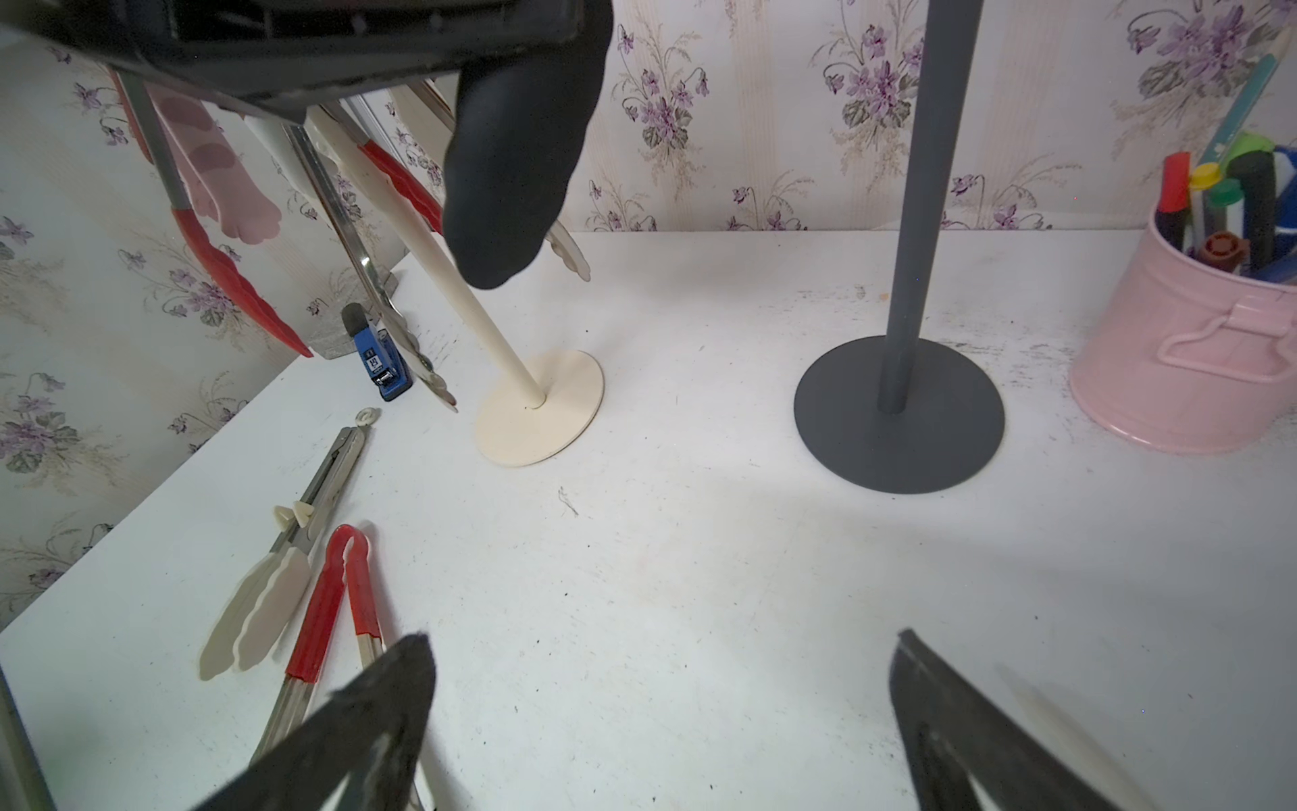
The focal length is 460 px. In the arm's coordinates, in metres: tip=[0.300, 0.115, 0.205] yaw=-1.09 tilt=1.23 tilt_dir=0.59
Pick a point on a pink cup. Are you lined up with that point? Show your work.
Pink cup: at (1186, 364)
Going straight down, the gripper lands at: (760, 779)
Gap right in the picture ≈ 0.253 m
Gap up in the picture ≈ 0.152 m
Picture right, in the arm's axes = (cos(yaw), sin(yaw)) = (cos(-1.09), sin(-1.09)) = (0.462, -0.887)
Picture up, in the arm's axes = (-sin(yaw), cos(yaw)) = (0.887, 0.462)
Move = gap right · picture right + gap up · picture up = 0.253 · (0.462, -0.887) + 0.152 · (0.887, 0.462) = (0.252, -0.154) m
New position = tip + move = (0.300, 0.115) + (0.252, -0.154) = (0.552, -0.039) m
Length of the move = √(0.252² + (-0.154)²) = 0.295 m
Lined up (within 0.02 m)? 0.295 ≥ 0.02, so no
